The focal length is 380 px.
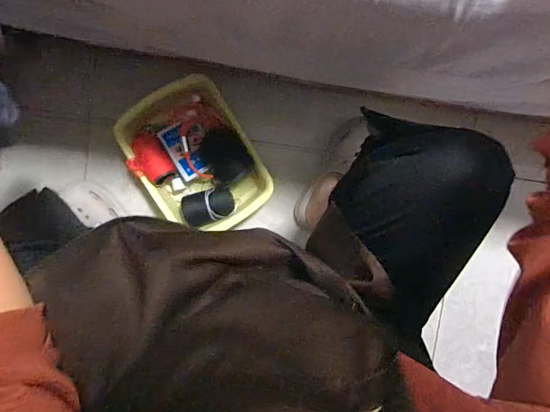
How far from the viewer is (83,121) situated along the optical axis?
781 mm

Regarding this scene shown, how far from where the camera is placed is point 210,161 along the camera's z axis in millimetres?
780

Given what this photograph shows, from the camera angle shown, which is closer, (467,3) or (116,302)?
(467,3)

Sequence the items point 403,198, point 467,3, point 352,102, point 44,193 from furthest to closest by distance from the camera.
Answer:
point 352,102, point 44,193, point 403,198, point 467,3

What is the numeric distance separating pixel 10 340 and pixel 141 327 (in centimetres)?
13.1

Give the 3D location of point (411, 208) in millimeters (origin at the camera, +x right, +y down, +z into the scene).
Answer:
(148, 3, 405)

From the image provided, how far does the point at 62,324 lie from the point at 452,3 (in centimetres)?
47.2

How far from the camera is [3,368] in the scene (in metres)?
0.293

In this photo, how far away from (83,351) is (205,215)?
1.311 ft

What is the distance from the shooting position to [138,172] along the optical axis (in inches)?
28.67

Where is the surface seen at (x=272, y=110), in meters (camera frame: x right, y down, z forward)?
(-0.005, -0.196, 0.769)

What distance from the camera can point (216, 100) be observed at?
2.456ft

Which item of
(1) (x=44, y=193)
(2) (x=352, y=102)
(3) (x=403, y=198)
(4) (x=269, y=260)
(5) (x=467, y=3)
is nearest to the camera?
(5) (x=467, y=3)

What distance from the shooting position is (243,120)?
78.1 centimetres

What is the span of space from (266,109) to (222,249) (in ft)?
1.339

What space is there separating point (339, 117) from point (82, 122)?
20.83 inches

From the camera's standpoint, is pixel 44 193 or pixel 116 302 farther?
pixel 44 193

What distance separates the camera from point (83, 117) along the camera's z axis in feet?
2.555

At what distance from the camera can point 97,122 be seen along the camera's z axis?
0.793 meters

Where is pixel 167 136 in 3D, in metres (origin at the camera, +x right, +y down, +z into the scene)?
(-0.208, -0.134, 0.722)

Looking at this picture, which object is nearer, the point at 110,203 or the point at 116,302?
the point at 116,302

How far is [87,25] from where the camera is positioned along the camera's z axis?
543mm

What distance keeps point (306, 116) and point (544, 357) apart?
627mm
